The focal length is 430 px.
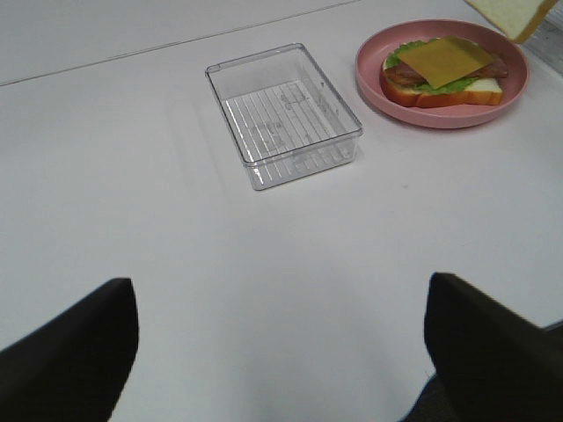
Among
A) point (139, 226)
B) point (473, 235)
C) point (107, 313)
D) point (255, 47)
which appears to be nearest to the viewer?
point (107, 313)

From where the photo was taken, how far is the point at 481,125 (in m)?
0.516

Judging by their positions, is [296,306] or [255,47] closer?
[296,306]

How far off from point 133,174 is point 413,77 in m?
0.354

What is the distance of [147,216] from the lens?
46.1 centimetres

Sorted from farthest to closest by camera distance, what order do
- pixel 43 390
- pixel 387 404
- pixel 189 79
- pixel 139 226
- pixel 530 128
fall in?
pixel 189 79, pixel 530 128, pixel 139 226, pixel 387 404, pixel 43 390

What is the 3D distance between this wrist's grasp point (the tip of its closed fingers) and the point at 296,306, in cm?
27.1

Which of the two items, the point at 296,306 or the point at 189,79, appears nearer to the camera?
the point at 296,306

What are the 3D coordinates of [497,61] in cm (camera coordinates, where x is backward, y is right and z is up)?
(-54.3, 26.9, 16.1)

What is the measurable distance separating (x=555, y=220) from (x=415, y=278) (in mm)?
155

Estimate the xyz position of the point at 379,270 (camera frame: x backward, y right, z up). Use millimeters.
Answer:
(-400, 92, -72)

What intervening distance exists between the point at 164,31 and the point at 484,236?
0.568 metres

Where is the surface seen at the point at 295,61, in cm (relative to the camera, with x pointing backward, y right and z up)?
(-57.7, 2.0, 17.3)

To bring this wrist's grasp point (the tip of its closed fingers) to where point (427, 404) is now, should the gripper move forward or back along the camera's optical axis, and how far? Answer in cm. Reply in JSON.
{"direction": "forward", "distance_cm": 20.5}

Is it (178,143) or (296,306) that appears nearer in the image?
(296,306)

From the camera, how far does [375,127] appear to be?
0.526m

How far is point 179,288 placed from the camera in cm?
40.2

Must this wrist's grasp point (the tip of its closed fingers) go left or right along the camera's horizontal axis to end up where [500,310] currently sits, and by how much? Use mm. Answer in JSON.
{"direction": "right", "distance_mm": 48}

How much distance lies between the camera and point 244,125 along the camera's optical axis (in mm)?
546

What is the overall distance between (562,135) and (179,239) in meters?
0.439

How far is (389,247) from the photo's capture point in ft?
1.364

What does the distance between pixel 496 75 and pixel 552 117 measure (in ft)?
0.266

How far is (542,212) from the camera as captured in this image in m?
0.430

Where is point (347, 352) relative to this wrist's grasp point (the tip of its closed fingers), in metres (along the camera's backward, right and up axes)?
(-0.233, 0.055, -0.099)

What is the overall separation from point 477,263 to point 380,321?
0.109 m

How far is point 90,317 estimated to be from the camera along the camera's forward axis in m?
0.093

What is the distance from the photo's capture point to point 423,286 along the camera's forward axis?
0.387m
